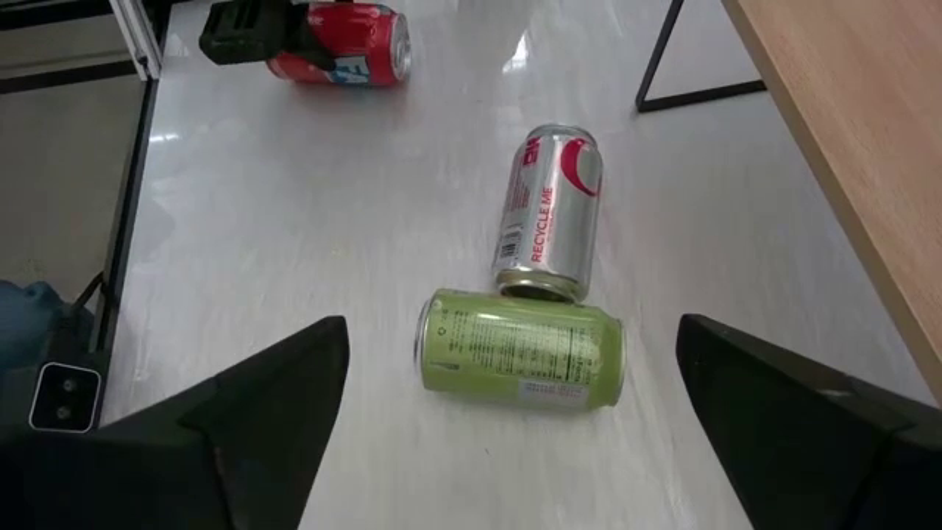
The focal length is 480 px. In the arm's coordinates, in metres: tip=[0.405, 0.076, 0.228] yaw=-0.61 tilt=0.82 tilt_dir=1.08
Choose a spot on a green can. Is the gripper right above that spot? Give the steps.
Green can: at (518, 351)
Going straight down, the gripper lands at: (528, 444)
Offset right in the image ≈ -0.002 m
Offset up in the image ≈ 0.045 m
Image right, in the arm's axes = (cos(yaw), sin(yaw)) = (cos(-0.61), sin(-0.61)) = (0.820, -0.573)
Image up, in the arm's axes = (-sin(yaw), cos(yaw)) = (0.573, 0.820)
Move = offset right × image right + offset up × image up = -0.002 × (0.820, -0.573) + 0.045 × (0.573, 0.820) = (0.024, 0.038) m
Target = tip + move = (0.405, 0.076) + (0.024, 0.038) = (0.429, 0.114) m
Length of the move = √(0.024² + 0.038²) = 0.045 m
Lined up (within 0.02 m)? 0.045 ≥ 0.02, so no
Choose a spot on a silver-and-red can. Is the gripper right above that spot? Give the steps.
Silver-and-red can: at (540, 270)
Going straight down, the gripper lands at: (528, 444)
Offset right in the image ≈ 0.014 m
Offset up in the image ≈ 0.094 m
Image right, in the arm's axes = (cos(yaw), sin(yaw)) = (cos(-0.61), sin(-0.61)) = (0.820, -0.573)
Image up, in the arm's axes = (-sin(yaw), cos(yaw)) = (0.573, 0.820)
Move = offset right × image right + offset up × image up = 0.014 × (0.820, -0.573) + 0.094 × (0.573, 0.820) = (0.065, 0.069) m
Target = tip + move = (0.405, 0.076) + (0.065, 0.069) = (0.470, 0.145) m
Length of the move = √(0.065² + 0.069²) = 0.095 m
Lined up (within 0.02 m)? 0.095 ≥ 0.02, so no
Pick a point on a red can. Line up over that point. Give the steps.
Red can: at (361, 30)
Going straight down, the gripper lands at: (528, 444)
Offset right in the image ≈ -0.117 m
Offset up in the image ≈ 0.301 m
Image right, in the arm's axes = (cos(yaw), sin(yaw)) = (cos(-0.61), sin(-0.61)) = (0.820, -0.573)
Image up, in the arm's axes = (-sin(yaw), cos(yaw)) = (0.573, 0.820)
Move = offset right × image right + offset up × image up = -0.117 × (0.820, -0.573) + 0.301 × (0.573, 0.820) = (0.077, 0.314) m
Target = tip + move = (0.405, 0.076) + (0.077, 0.314) = (0.482, 0.390) m
Length of the move = √(0.077² + 0.314²) = 0.323 m
Lined up before the move (within 0.02 m)? 0.323 ≥ 0.02, so no
